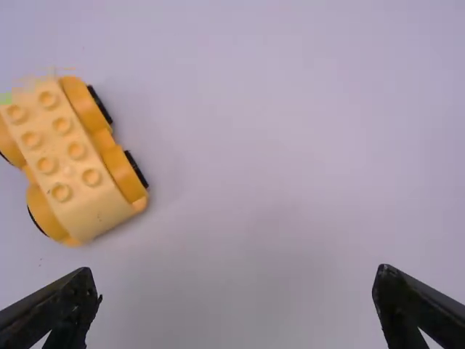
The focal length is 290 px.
Which direction, right or left, do you sweep the yellow block build @ <88, 187> to get it farther from the gripper, as the camera sees it? Return JSON.
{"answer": "left"}

With sorted(objs, key=lambda o: o.x), would the yellow block build @ <88, 187> appear after or before a detection at the image's centre column? Return JSON.
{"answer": "before"}

